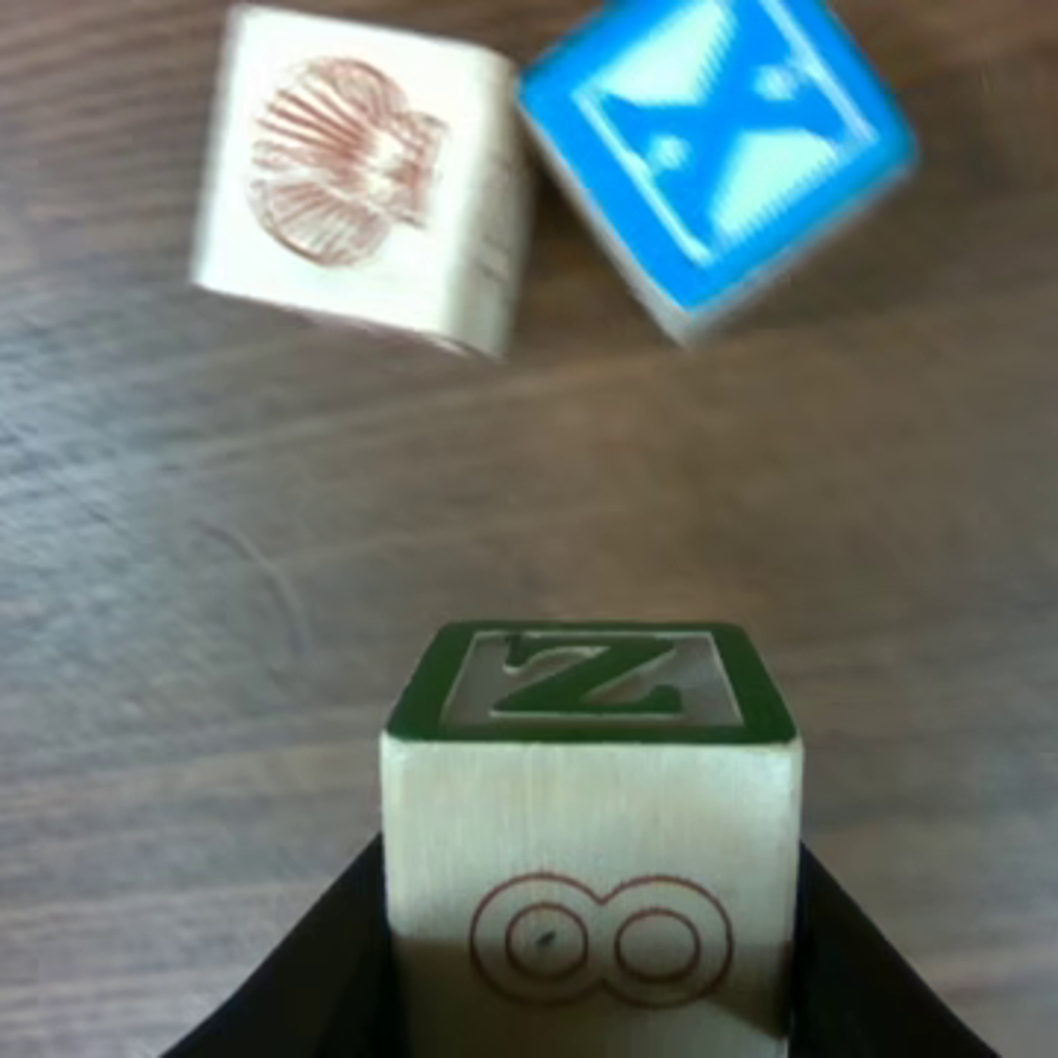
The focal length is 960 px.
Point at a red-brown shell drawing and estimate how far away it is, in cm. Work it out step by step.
Pixel: (345, 151)
Opposite edges: (319, 261), (365, 64)
Apparent size = √((365 - 319)² + (261 - 64)²) = 202 px
Actual size ≈ 2.1 cm
Depth = focal length · actual size / apparent size = 960 · 2.1 / 202 = 10.0 cm
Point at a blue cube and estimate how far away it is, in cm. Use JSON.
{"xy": [724, 133], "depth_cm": 9.7}
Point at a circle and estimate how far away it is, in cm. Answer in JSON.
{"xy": [656, 956], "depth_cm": 7.5}
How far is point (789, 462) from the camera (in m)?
0.130
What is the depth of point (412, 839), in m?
0.074
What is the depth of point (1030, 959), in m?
0.135
